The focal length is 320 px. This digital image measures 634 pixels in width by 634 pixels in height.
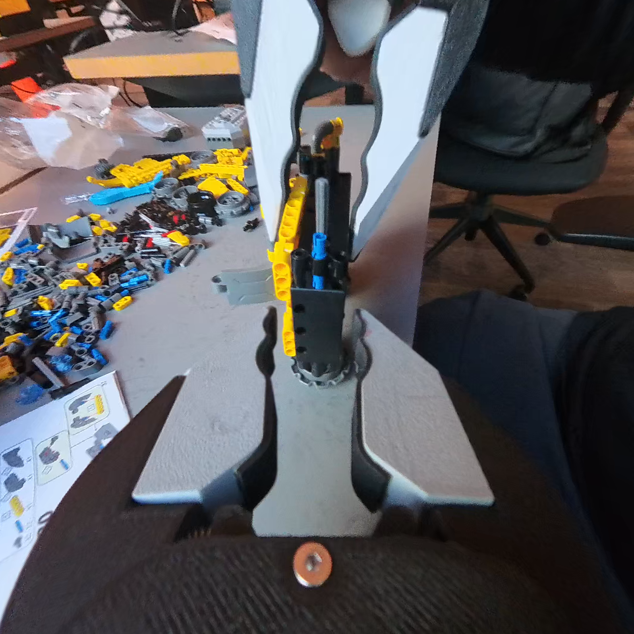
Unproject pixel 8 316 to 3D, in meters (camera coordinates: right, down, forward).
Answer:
(-0.263, 0.001, 0.274)

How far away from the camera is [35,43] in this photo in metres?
1.641

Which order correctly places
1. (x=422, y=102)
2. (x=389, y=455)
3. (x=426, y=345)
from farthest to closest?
(x=426, y=345), (x=422, y=102), (x=389, y=455)

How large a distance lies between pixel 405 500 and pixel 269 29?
17.7 centimetres

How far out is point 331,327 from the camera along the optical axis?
0.482ft

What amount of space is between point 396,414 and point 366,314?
0.053 m

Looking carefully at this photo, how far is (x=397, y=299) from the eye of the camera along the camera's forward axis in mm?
259

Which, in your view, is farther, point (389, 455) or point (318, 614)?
point (389, 455)

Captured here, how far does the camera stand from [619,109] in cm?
95.0

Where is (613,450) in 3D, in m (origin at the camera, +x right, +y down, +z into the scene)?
(0.196, 0.089, 0.204)

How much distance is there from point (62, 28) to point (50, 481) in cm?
239.8

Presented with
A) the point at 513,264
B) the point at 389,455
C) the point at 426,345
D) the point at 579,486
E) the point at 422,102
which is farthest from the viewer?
the point at 513,264

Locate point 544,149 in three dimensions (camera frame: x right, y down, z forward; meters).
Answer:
(0.593, -0.428, 0.870)

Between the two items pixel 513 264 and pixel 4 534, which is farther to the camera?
pixel 513 264

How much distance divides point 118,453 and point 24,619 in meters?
0.029

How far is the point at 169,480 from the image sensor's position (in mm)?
63

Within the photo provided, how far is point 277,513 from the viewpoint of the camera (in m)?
0.158

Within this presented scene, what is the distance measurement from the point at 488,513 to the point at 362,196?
0.466 feet

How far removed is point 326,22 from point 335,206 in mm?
82

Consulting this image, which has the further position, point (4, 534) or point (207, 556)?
point (4, 534)

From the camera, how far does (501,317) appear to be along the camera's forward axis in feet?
1.154

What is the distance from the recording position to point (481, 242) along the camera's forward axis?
1.413 metres

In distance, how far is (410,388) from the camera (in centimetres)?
8.8
